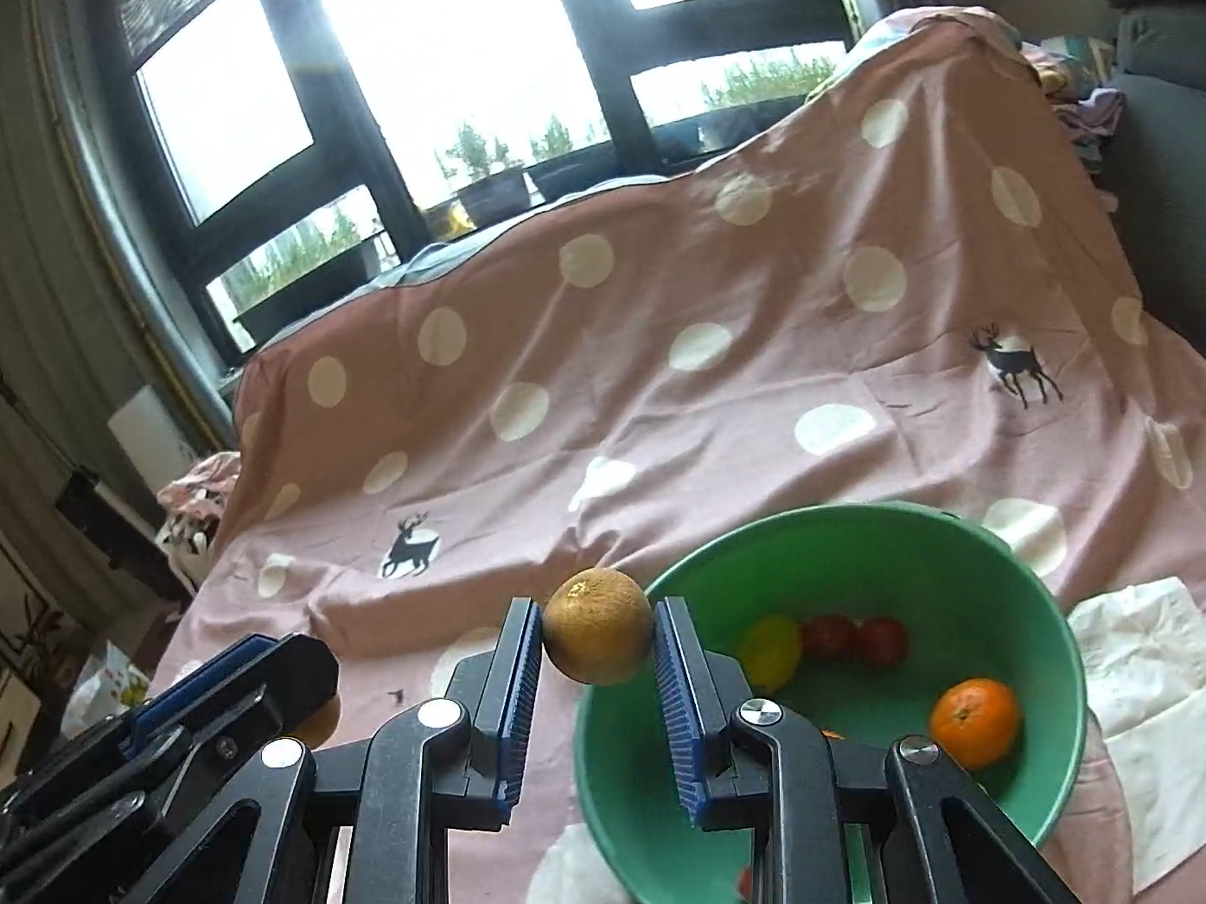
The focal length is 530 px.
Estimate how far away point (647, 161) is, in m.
1.082
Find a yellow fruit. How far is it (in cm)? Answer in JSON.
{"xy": [770, 652], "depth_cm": 24.7}
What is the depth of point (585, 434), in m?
0.511
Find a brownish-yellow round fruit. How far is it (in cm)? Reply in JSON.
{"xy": [599, 638], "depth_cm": 11.2}
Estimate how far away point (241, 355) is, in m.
1.264
